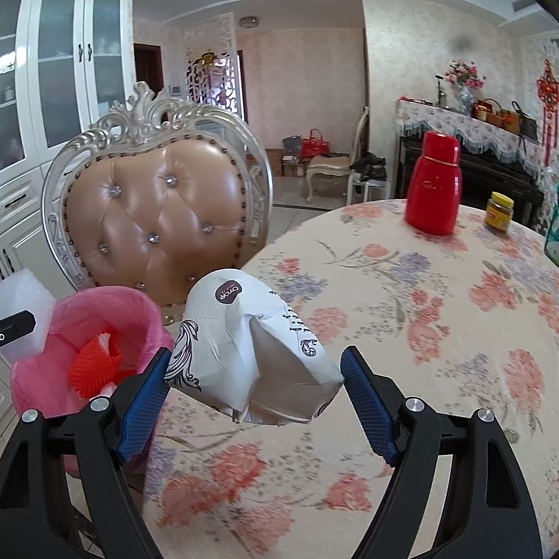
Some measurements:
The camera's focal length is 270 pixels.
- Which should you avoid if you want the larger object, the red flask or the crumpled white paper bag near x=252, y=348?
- The crumpled white paper bag.
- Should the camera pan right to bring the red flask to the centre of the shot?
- Yes.
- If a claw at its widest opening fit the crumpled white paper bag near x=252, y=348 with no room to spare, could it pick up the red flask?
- No.
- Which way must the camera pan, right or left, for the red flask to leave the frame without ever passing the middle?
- Left.
